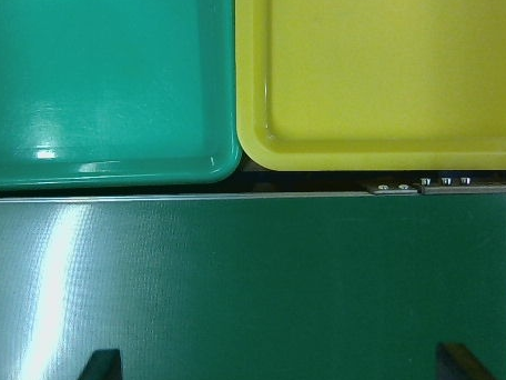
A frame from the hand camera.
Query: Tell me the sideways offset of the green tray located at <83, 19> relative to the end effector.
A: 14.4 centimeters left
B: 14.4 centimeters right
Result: A: 14.4 centimeters left
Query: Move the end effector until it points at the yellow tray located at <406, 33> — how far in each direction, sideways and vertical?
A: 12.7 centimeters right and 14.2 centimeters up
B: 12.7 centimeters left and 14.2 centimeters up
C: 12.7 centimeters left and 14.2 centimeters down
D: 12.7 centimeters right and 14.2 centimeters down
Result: A: 12.7 centimeters right and 14.2 centimeters up
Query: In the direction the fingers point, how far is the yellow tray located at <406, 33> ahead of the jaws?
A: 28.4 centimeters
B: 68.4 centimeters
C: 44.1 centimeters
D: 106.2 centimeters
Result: A: 28.4 centimeters
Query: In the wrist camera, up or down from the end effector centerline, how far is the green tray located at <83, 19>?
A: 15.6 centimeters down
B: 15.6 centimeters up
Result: B: 15.6 centimeters up
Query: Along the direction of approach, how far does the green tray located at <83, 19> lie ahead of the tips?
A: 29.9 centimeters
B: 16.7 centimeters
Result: A: 29.9 centimeters
